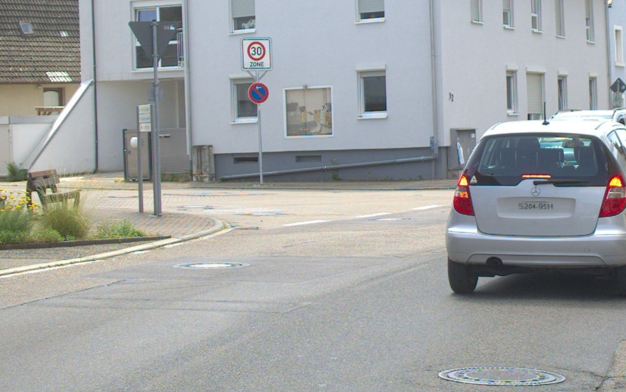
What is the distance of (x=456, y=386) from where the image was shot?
10.00 metres

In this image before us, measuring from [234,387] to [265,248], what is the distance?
36.1 ft

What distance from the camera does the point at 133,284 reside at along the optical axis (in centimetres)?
1621

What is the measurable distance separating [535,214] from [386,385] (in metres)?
4.70

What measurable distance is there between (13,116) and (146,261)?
3998 cm

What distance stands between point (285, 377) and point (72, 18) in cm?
6018

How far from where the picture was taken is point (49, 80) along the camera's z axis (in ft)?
214

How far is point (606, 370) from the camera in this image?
1067 centimetres

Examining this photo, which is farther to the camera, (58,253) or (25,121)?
(25,121)

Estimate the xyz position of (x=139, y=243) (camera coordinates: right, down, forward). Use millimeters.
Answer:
(-2270, 612, 21543)

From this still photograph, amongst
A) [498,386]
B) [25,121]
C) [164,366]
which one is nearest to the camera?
[498,386]

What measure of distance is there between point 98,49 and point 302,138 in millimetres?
14019

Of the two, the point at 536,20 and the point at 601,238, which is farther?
the point at 536,20

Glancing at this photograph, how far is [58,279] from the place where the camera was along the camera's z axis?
16.6m

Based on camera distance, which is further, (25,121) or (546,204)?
(25,121)

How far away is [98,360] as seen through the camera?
10866mm

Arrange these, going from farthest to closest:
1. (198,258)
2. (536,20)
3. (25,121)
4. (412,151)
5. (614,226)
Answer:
(25,121), (536,20), (412,151), (198,258), (614,226)

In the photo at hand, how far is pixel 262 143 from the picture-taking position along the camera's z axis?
47963 millimetres

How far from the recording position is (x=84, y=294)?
1540 cm

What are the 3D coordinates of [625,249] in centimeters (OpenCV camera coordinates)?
(268, 45, 1404)

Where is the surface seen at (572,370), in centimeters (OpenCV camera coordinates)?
(168, 112, 1062)

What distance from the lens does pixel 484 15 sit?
46159 millimetres

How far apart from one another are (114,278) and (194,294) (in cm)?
164
